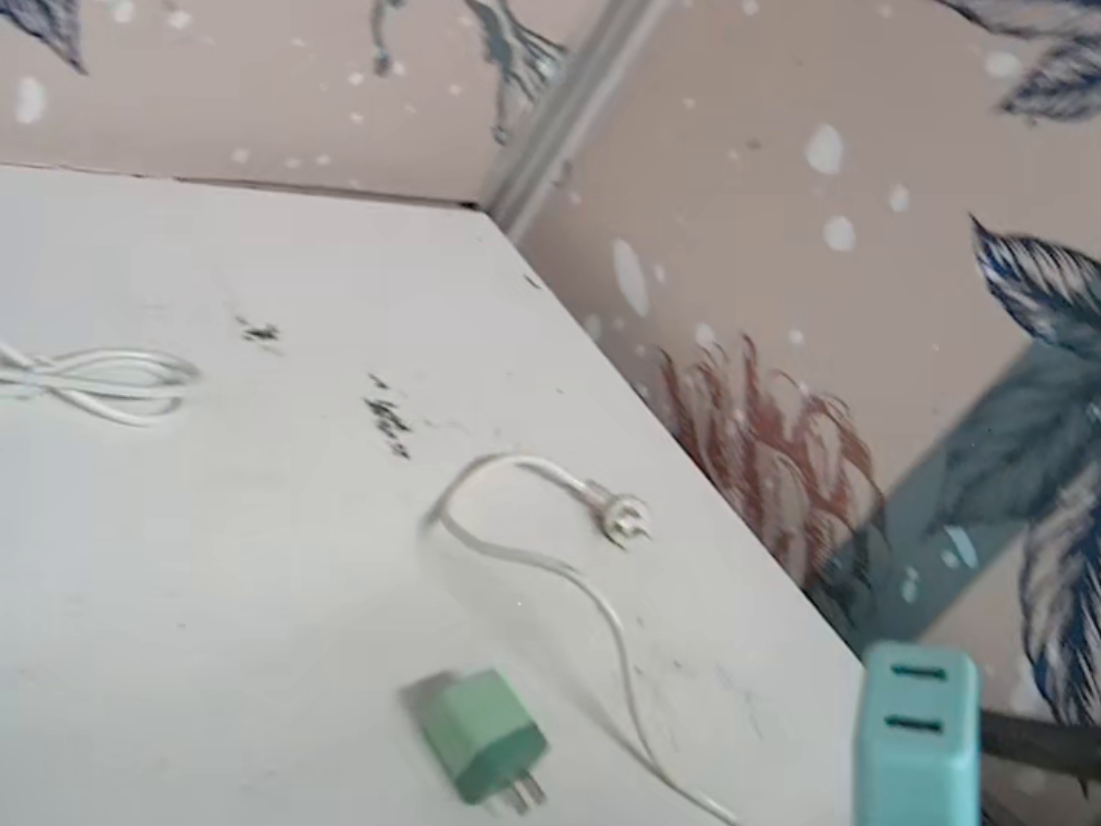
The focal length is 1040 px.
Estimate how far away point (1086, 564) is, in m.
0.71
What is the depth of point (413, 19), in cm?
79.6
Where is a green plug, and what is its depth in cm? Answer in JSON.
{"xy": [481, 732], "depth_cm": 46.6}
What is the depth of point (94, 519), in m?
0.47
